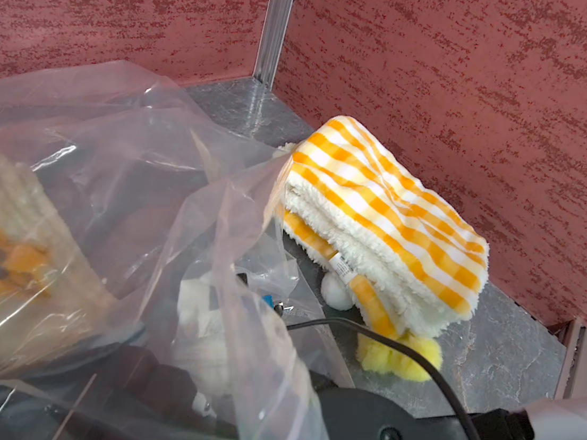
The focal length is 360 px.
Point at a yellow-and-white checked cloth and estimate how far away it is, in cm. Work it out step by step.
Location: (378, 228)
Edge pixels: (293, 151), (464, 319)
Size in pixels = sqrt((464 - 293)^2 + (319 - 151)^2) = 240 px
True size: about 25.7 cm
Distance from the camera = focal length * true size / size in pixels = 360 * 25.7 / 240 = 38.5 cm
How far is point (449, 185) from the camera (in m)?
0.63
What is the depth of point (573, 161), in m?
0.50
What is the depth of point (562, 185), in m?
0.52
